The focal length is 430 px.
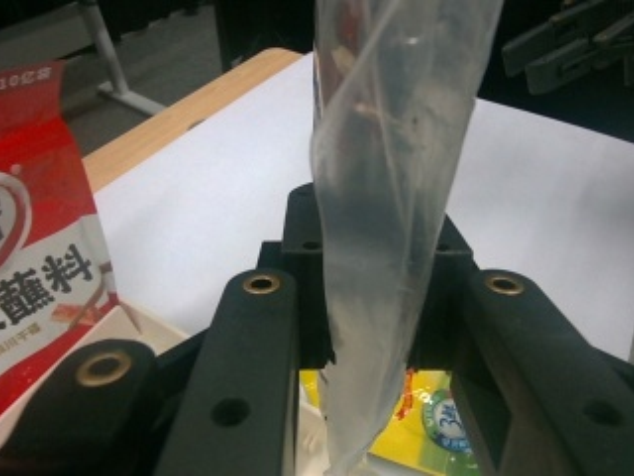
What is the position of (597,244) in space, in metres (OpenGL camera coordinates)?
(0.264, -0.007, -0.396)

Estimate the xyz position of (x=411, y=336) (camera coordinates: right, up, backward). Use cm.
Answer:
(1.9, -2.0, -8.7)

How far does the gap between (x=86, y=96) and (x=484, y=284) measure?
2.222 meters

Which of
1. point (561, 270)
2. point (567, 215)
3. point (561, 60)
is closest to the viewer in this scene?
point (561, 60)

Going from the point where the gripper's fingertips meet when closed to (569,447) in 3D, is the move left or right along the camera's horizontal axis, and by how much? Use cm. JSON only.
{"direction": "right", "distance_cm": 2.0}

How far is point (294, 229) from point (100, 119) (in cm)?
197.0

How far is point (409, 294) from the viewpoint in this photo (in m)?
0.081

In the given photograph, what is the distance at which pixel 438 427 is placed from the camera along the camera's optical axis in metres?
0.275

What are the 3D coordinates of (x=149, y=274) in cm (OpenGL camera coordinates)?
(-14.9, -3.3, -38.6)

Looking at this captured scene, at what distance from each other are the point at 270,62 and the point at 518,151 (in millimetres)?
413

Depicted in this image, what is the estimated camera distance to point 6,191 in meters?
0.231

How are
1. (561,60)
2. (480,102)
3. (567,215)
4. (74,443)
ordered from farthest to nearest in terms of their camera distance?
(480,102)
(567,215)
(561,60)
(74,443)

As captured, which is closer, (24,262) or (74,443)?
(74,443)

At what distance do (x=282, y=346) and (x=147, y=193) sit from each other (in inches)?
17.30

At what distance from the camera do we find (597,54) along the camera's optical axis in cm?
28.0

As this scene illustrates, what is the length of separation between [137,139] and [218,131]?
11.0 centimetres

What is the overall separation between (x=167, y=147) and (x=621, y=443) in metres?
0.532

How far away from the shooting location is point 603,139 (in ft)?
1.661

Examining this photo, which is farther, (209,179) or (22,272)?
(209,179)

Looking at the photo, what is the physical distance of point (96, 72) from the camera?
2076 millimetres

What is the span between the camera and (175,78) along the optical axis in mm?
2023

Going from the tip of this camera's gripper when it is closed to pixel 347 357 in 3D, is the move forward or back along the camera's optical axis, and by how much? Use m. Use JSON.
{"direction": "back", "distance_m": 0.018}

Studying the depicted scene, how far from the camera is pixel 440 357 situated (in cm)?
9.1

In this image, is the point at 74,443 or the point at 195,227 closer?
the point at 74,443

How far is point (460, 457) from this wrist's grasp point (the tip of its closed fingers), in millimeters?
224

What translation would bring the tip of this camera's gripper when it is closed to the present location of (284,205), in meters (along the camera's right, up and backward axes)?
(-0.041, 0.029, -0.337)

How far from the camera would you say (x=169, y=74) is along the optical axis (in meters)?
2.056
